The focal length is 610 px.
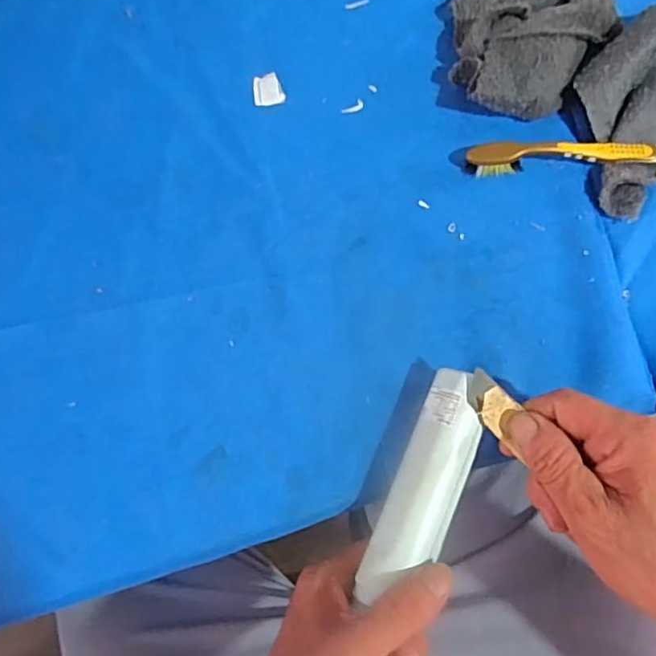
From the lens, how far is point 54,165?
0.38 metres

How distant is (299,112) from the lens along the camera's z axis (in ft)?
1.27

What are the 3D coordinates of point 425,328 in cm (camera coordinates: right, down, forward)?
(5.8, 0.0, 35.6)

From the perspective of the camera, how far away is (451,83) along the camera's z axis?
1.260 ft

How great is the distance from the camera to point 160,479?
0.34 meters

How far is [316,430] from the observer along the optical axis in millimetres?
349

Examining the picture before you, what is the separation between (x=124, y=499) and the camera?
1.118ft

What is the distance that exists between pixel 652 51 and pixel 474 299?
18.3 cm

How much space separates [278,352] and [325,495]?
0.09 m

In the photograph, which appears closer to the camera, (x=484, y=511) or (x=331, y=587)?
(x=331, y=587)

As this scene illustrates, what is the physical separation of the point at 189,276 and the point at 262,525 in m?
0.15

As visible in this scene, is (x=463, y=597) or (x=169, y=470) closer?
(x=169, y=470)

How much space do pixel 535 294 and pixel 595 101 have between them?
121mm

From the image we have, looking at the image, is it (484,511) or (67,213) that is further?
(484,511)

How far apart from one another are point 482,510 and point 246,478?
183mm

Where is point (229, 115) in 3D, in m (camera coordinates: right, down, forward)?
(-0.062, -0.135, 0.388)

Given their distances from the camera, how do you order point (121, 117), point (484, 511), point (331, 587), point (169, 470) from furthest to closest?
point (484, 511)
point (121, 117)
point (169, 470)
point (331, 587)

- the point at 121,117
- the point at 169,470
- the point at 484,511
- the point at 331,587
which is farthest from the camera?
the point at 484,511

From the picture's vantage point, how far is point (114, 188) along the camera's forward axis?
37.8 cm

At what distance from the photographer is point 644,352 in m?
0.35

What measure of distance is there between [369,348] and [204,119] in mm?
180

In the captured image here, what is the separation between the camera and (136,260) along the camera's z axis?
0.37 metres

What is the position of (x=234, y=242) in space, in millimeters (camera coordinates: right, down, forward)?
(-57, -52, 372)
